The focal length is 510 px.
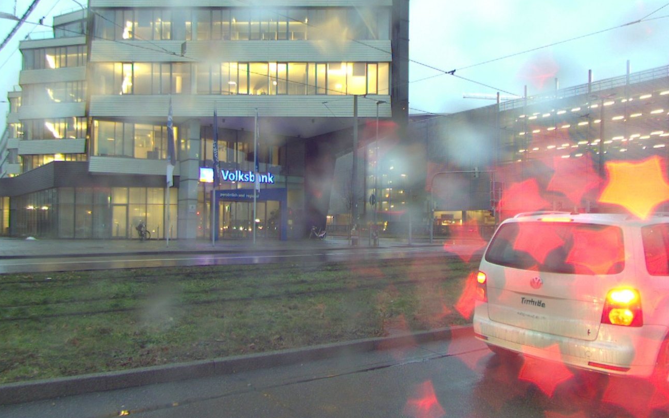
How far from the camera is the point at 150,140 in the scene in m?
35.5

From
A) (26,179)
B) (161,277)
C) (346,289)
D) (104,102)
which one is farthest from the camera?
(26,179)

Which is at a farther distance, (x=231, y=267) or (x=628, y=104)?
(x=628, y=104)

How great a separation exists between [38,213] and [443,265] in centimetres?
3377

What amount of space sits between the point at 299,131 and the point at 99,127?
51.8 feet

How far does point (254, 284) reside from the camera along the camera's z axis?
1039 centimetres

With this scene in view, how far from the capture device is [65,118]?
1999 inches

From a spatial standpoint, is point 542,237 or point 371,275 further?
point 371,275

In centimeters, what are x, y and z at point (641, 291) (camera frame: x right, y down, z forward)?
(259, 68, 464)

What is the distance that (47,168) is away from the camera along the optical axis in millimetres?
36450

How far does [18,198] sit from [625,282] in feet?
171

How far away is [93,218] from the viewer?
3634 centimetres

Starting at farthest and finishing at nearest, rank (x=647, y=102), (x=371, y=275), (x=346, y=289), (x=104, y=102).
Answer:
1. (x=647, y=102)
2. (x=104, y=102)
3. (x=371, y=275)
4. (x=346, y=289)

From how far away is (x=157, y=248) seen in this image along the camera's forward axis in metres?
20.0

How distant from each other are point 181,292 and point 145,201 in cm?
3029

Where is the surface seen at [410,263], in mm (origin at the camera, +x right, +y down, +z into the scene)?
(2324, 1655, 16242)

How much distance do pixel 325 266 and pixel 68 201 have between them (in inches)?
1147

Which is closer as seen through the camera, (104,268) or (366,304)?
(366,304)

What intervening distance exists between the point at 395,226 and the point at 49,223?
5274cm

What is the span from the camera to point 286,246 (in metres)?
24.6

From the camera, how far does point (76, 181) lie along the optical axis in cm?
3571

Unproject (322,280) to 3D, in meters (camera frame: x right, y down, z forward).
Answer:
(-0.29, 1.54, 11.22)

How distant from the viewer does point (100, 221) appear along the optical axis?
3645 cm
